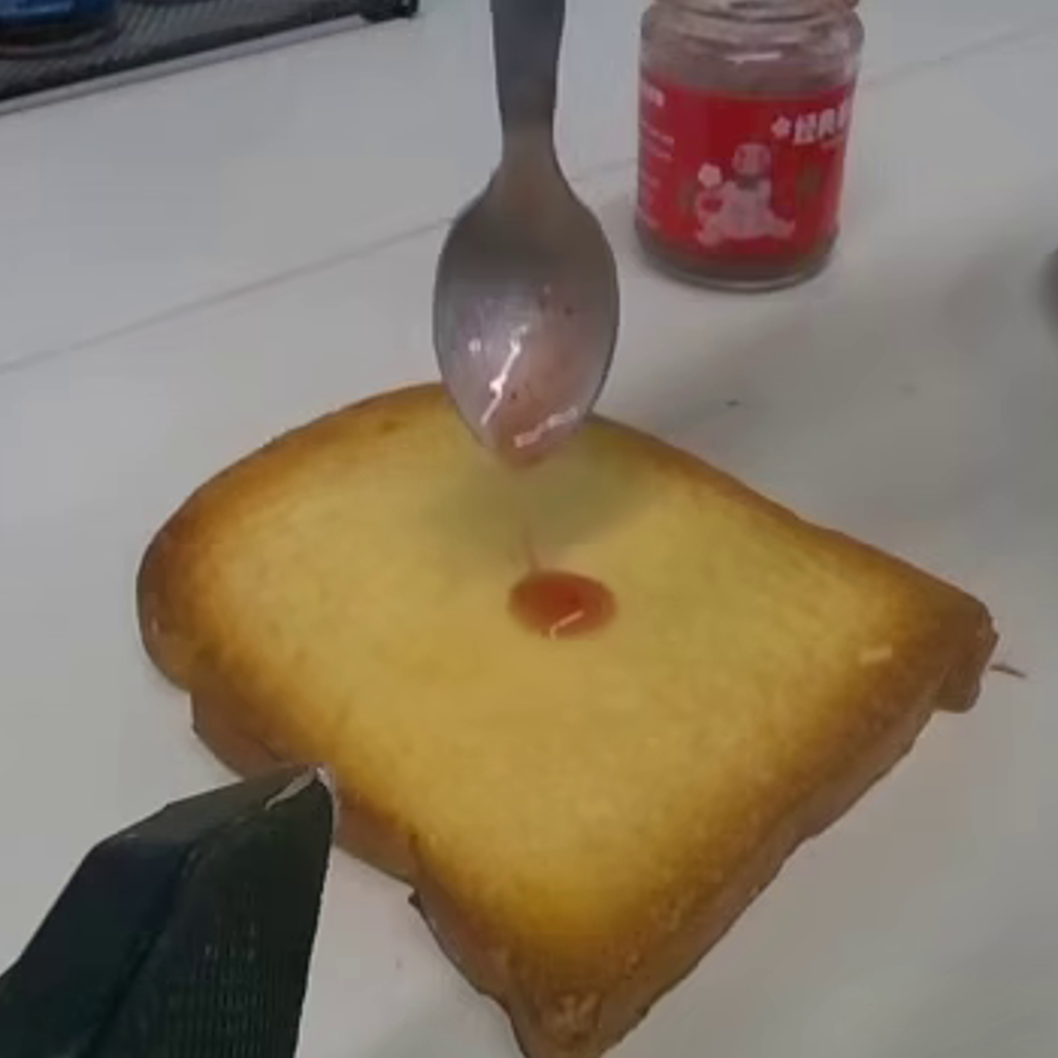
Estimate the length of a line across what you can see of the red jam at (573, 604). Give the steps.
True span: about 1.8 cm
Endpoints: (509, 604), (615, 604)
Apparent span = 615 - 509 = 106 px
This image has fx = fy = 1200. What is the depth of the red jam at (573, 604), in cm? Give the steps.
Depth = focal length * true span / apparent span = 1200 * 1.8 / 106 = 20.4 cm
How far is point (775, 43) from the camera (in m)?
0.284
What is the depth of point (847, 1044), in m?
0.171
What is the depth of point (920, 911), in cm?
18.8
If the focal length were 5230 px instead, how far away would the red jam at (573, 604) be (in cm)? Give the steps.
Depth = focal length * true span / apparent span = 5230 * 1.8 / 106 = 88.8 cm
